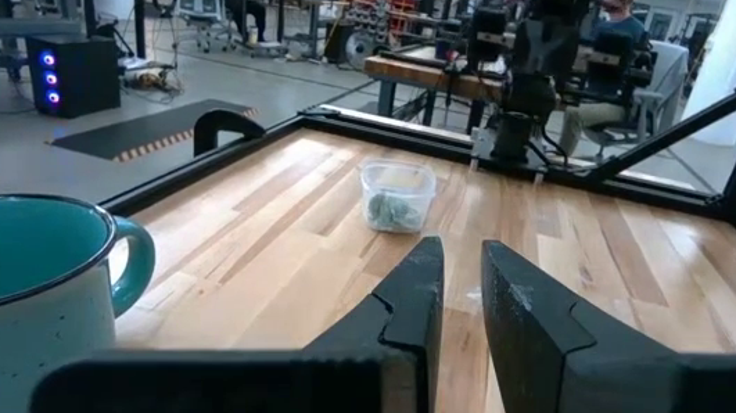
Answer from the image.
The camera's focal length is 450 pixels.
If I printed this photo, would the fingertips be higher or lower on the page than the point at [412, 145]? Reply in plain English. In the photo, the fingertips appear lower than the point at [412, 145].
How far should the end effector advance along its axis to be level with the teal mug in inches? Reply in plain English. Moving straight along its axis, the tool tip reaches the level of the teal mug after 3.2 inches.
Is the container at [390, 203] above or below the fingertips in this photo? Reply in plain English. The container at [390, 203] appears above the fingertips in the photo.
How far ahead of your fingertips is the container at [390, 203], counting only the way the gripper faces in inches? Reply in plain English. Along the tool axis, the container sits beyond the tool tip by 14.0 inches.
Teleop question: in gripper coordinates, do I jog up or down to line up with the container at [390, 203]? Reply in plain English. In the gripper's frame, pointing straight at the container at [390, 203] requires the gripper to move down.
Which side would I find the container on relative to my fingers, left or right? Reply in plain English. In the photo, the container is found to the left of the gripper.
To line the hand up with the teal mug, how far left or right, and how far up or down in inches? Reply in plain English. In the wrist camera view, aligning the jaws with the teal mug takes a move of 7.4 inches left and 2.7 inches down.
